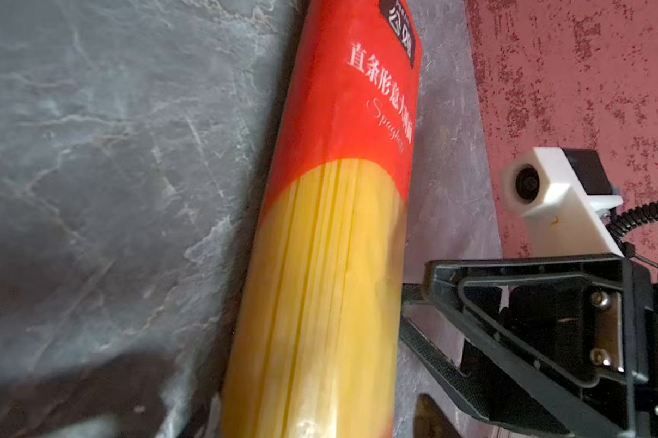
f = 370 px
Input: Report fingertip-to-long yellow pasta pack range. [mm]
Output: 9 millimetres
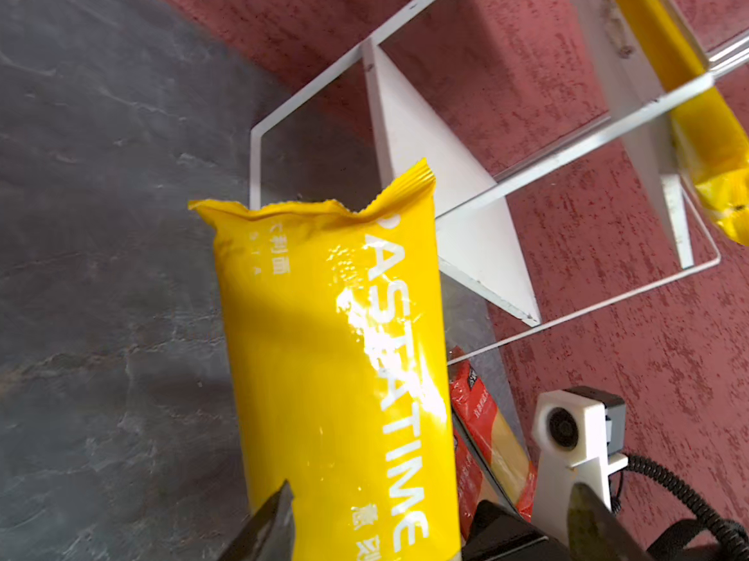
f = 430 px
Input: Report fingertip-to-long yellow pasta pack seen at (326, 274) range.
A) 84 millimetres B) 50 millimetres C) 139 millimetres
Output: A
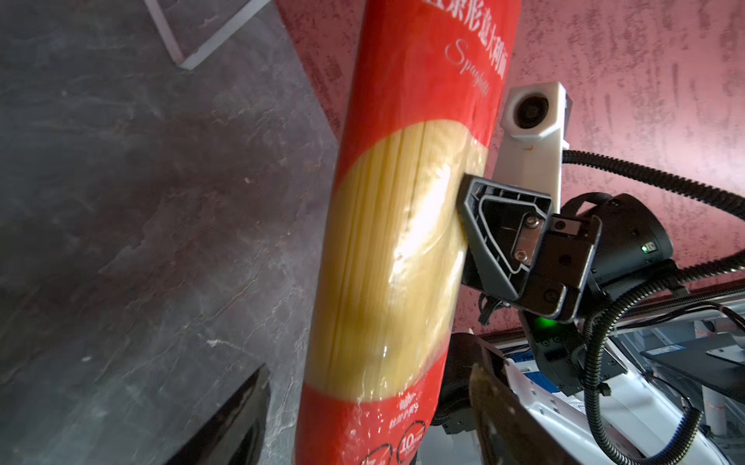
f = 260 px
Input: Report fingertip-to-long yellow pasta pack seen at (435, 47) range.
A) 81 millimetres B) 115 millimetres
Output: B
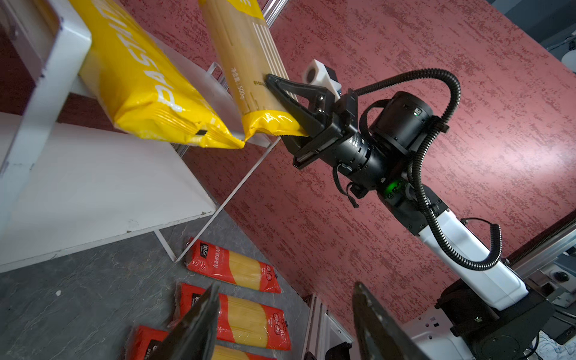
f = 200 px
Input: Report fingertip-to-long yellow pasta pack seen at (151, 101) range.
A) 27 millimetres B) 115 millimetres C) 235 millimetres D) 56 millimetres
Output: B
